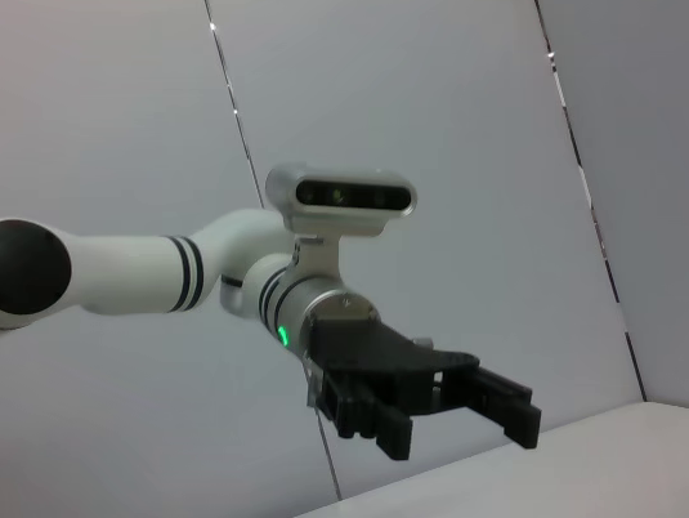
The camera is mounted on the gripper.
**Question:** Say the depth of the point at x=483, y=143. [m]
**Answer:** 0.957

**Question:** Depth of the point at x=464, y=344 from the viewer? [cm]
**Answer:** 94.4

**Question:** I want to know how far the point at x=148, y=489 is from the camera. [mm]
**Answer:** 859

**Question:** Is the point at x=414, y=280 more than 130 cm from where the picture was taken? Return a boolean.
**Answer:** False

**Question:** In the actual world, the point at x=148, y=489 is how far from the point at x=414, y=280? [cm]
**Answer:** 38.1

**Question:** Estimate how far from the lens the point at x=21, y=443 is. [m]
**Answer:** 0.830

